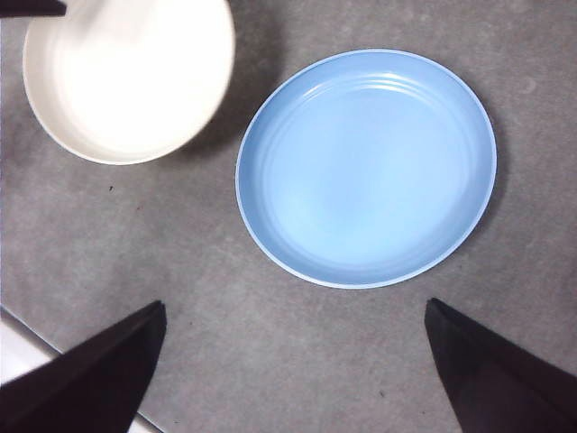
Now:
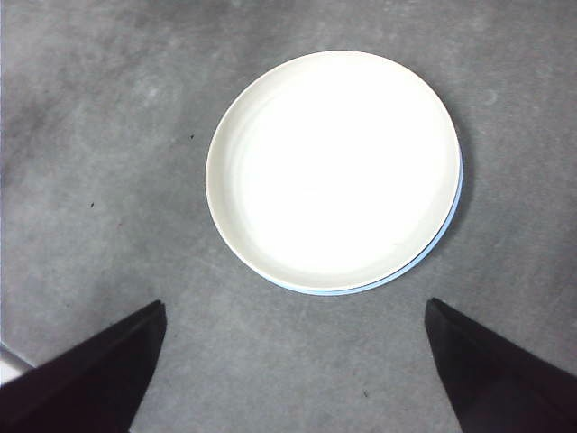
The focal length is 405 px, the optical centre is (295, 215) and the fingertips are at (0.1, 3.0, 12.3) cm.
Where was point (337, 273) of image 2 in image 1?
[360, 267]
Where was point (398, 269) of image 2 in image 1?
[420, 266]
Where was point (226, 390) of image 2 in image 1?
[240, 380]
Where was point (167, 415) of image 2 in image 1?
[180, 402]
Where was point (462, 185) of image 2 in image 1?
[495, 181]
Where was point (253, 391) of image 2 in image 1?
[267, 384]
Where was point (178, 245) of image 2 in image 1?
[195, 232]
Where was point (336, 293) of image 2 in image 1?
[355, 287]
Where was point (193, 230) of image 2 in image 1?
[210, 217]
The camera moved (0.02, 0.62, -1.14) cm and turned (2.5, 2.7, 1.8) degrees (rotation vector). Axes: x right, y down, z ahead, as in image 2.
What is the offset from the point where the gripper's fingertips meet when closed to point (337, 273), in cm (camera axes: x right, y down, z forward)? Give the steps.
Same point in image 1: (360, 267)
Lens distortion: small
With the camera's turn undone = (360, 267) rotated by (-2.5, -2.7, -1.8) degrees = (343, 283)
Shift in y = 283 − 273 = 10 px
Pixels from centre = 283 − 215 = 68 px
Depth = (focal length × move down − pixels from centre × move ahead) / shift = (405 × 0.62 − 68 × (-1.14)) / 10 = (251.1 − (-77.52)) / 10 = 328.62 / 10 = 32.9 cm
Right of the camera = (x − centre x) × depth / focal length = (337 − 295) × 32.9 / 405 = 3.4 cm
Down from the camera = (y − centre y) × depth / focal length = (273 − 215) × 32.9 / 405 = 4.7 cm
From the fingertips = (right, down, depth) − fingertips = (3.4, 4.7, 32.9) − (0.1, 3.0, 12.3) = (3.3, 1.7, 20.6) cm
Between the fingers? no
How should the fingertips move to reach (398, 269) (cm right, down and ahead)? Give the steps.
Same point in image 1: (420, 266)
Lens distortion: small
With the camera's turn undone = (420, 266) rotated by (-2.5, -2.7, -1.8) degrees = (402, 280)
Shift in y = 280 − 269 = 11 px
Pixels from centre = 280 − 215 = 65 px
Depth = (focal length × move down − pixels from centre × move ahead) / shift = (405 × 0.62 − 65 × (-1.14)) / 11 = (251.1 − (-74.1)) / 11 = 325.2 / 11 = 29.6 cm
Right of the camera = (x − centre x) × depth / focal length = (398 − 295) × 29.6 / 405 = 7.5 cm
Down from the camera = (y − centre y) × depth / focal length = (269 − 215) × 29.6 / 405 = 3.9 cm
From the fingertips = (right, down, depth) − fingertips = (7.5, 3.9, 29.6) − (0.1, 3.0, 12.3) = (7.4, 0.9, 17.3) cm
Between the fingers? no
